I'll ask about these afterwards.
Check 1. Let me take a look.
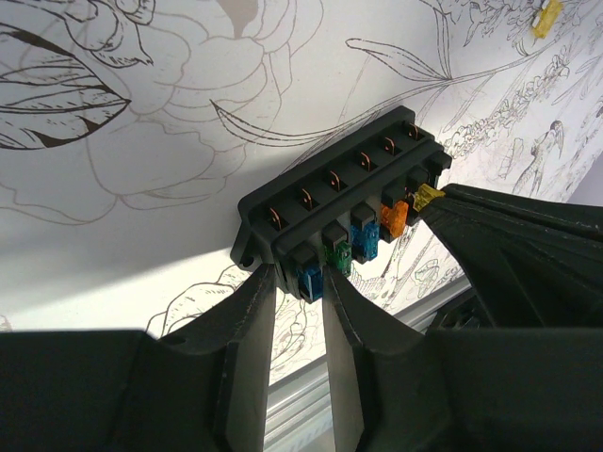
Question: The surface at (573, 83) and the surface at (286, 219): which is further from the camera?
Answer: the surface at (573, 83)

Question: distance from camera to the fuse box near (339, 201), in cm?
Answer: 14.5cm

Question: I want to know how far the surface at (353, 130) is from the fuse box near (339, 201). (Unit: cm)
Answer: 3.8cm

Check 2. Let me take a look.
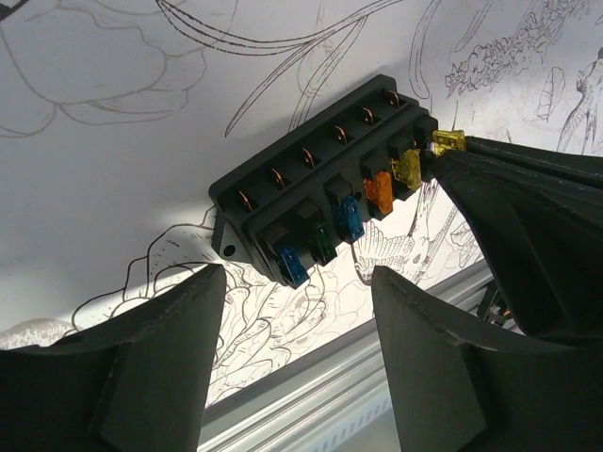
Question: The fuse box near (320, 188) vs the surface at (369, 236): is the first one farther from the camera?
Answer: no

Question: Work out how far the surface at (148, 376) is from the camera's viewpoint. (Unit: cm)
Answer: 7.7cm

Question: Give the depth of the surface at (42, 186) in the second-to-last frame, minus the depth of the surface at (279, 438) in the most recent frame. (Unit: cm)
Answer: -17.6cm

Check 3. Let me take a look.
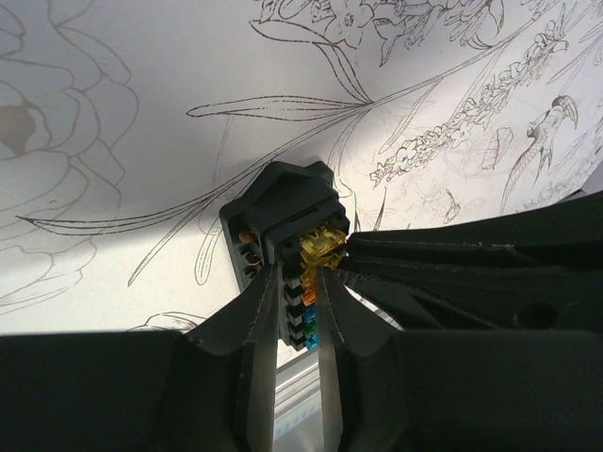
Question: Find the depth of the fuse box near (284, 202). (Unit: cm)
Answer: 14.7cm

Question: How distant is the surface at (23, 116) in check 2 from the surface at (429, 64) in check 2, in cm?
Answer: 16.7cm

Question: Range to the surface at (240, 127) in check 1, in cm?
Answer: 12.4cm

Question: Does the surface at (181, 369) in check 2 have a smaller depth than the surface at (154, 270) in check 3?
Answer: yes

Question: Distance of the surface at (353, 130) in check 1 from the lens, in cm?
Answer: 16.2cm

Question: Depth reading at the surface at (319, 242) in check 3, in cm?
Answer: 14.5cm

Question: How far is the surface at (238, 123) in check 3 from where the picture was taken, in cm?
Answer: 12.7cm

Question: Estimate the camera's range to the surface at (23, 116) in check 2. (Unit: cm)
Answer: 9.7cm

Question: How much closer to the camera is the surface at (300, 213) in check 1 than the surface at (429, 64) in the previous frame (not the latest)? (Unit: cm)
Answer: 3.8cm

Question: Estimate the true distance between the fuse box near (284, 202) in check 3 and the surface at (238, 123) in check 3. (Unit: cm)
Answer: 3.6cm

